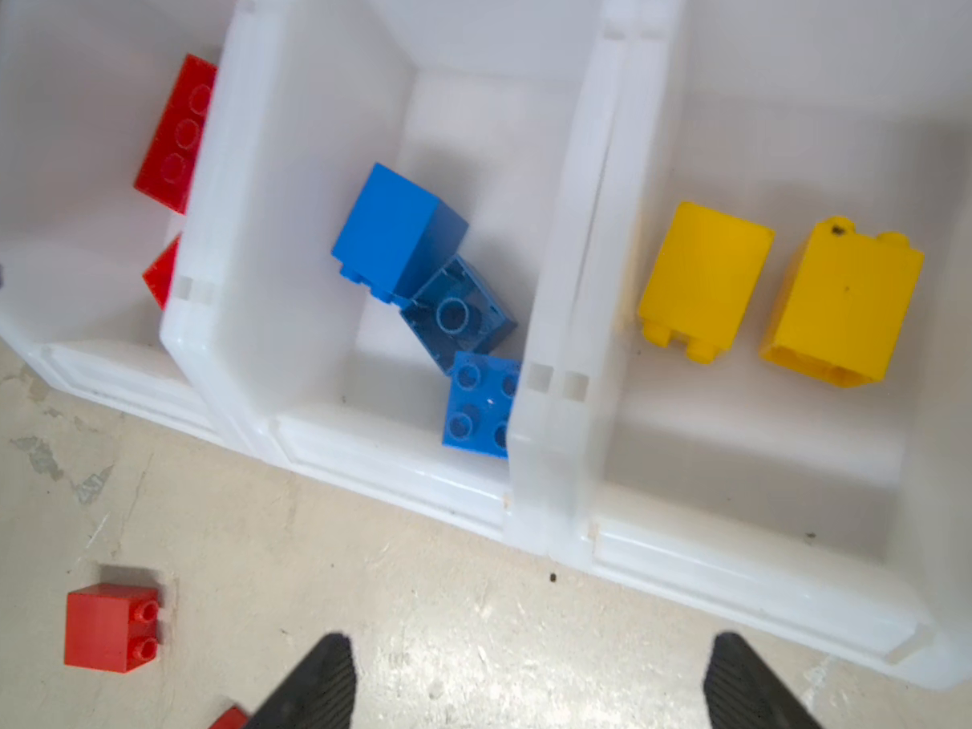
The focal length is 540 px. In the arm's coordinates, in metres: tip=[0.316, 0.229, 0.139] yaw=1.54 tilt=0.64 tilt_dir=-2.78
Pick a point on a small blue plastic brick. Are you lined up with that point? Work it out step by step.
Small blue plastic brick: pixel (403, 232)
Where the gripper would land if lowered vertically: (596, 562)
Error right in the image ~ -0.071 m
Error up in the image ~ 0.110 m
Image right, in the arm's axes = (cos(yaw), sin(yaw)) = (cos(1.54), sin(1.54)) = (0.031, 1.000)
Image up, in the arm's axes = (-sin(yaw), cos(yaw)) = (-1.000, 0.031)
Move = error right * image right + error up * image up = -0.071 * (0.031, 1.000) + 0.110 * (-1.000, 0.031) = (-0.112, -0.068) m
Goal = tip + move = (0.316, 0.229) + (-0.112, -0.068) = (0.204, 0.161) m
Distance to move = sqrt((-0.112)**2 + (-0.068)**2) = 0.131 m
Lined up (within 0.02 m)? 0.131 >= 0.02, so no
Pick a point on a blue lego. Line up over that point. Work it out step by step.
Blue lego: pixel (483, 382)
Where the gripper would land if lowered vertically: (596, 562)
Error right in the image ~ -0.037 m
Error up in the image ~ 0.056 m
Image right, in the arm's axes = (cos(yaw), sin(yaw)) = (cos(1.54), sin(1.54)) = (0.031, 1.000)
Image up, in the arm's axes = (-sin(yaw), cos(yaw)) = (-1.000, 0.031)
Move = error right * image right + error up * image up = -0.037 * (0.031, 1.000) + 0.056 * (-1.000, 0.031) = (-0.057, -0.035) m
Goal = tip + move = (0.316, 0.229) + (-0.057, -0.035) = (0.259, 0.194) m
Distance to move = sqrt((-0.057)**2 + (-0.035)**2) = 0.067 m
Lined up to begin with (within 0.02 m)? 0.067 >= 0.02, so no
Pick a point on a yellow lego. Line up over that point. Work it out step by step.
Yellow lego: pixel (713, 252)
Where the gripper would land if lowered vertically: (596, 562)
Error right in the image ~ 0.039 m
Error up in the image ~ 0.093 m
Image right, in the arm's axes = (cos(yaw), sin(yaw)) = (cos(1.54), sin(1.54)) = (0.031, 1.000)
Image up, in the arm's axes = (-sin(yaw), cos(yaw)) = (-1.000, 0.031)
Move = error right * image right + error up * image up = 0.039 * (0.031, 1.000) + 0.093 * (-1.000, 0.031) = (-0.092, 0.042) m
Goal = tip + move = (0.316, 0.229) + (-0.092, 0.042) = (0.224, 0.271) m
Distance to move = sqrt((-0.092)**2 + 0.042**2) = 0.101 m
Lined up to begin with (within 0.02 m)? 0.101 >= 0.02, so no
